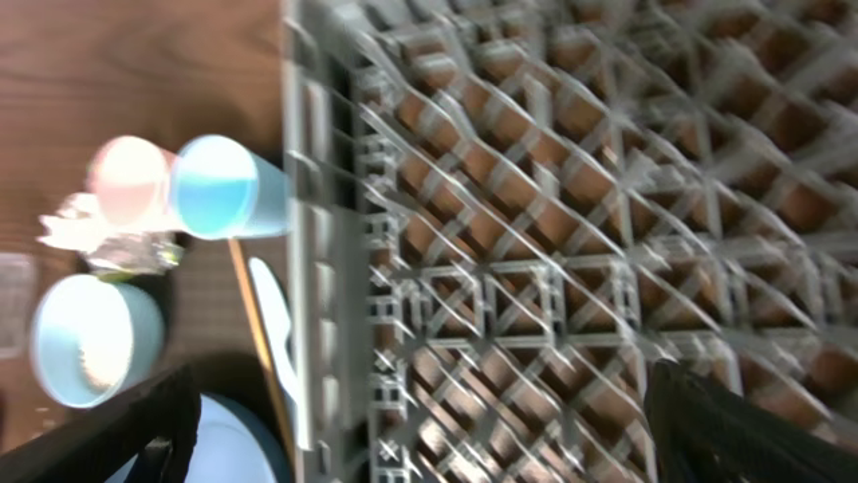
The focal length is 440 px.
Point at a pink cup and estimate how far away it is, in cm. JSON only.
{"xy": [129, 169], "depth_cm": 35.8}
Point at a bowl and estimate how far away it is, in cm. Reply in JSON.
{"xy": [97, 340], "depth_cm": 43.2}
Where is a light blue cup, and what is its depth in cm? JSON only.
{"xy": [231, 189], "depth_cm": 36.5}
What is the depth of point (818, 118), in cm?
27.9
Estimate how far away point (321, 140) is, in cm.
31.7
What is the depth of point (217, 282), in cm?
41.3
